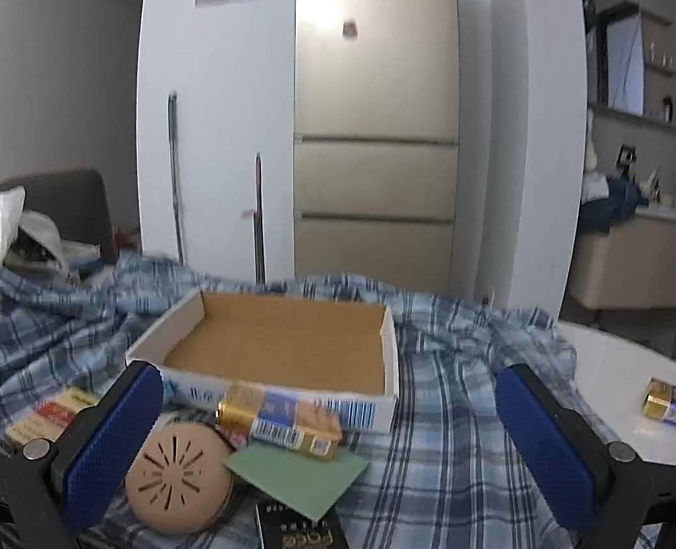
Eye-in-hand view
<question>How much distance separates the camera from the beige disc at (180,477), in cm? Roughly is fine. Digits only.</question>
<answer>22</answer>
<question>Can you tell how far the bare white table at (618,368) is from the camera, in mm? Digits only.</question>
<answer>390</answer>
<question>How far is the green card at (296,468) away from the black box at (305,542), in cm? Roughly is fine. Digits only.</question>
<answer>6</answer>
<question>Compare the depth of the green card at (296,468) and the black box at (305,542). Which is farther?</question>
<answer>green card</answer>
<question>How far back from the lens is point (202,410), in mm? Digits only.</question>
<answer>323</answer>
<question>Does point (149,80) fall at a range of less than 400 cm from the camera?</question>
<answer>yes</answer>
